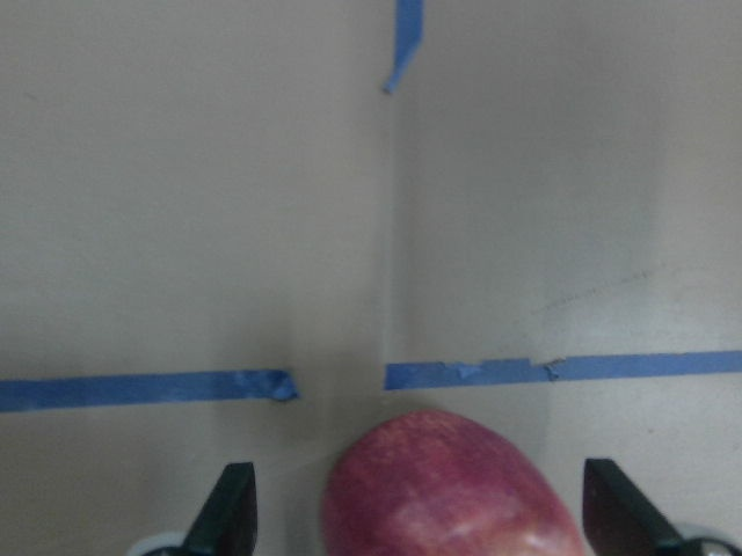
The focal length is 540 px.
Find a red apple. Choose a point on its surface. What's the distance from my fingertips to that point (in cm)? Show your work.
Where the fingertips would meet: pixel (415, 472), depth ≈ 16.0 cm
Red apple: pixel (431, 485), depth ≈ 15.3 cm
Forward = object depth - fingertip depth = 15.3 - 16.0 = -0.7 cm
Right of the fingertips ≈ 0.4 cm
Down from the fingertips ≈ 0.1 cm
Distance = sqrt(forward^2 + right^2 + down^2) = sqrt((-0.7)^2 + 0.4^2 + 0.1^2) = 0.8 cm
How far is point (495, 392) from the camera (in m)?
0.205
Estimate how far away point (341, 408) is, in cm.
18.9
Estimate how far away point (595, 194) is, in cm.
20.4
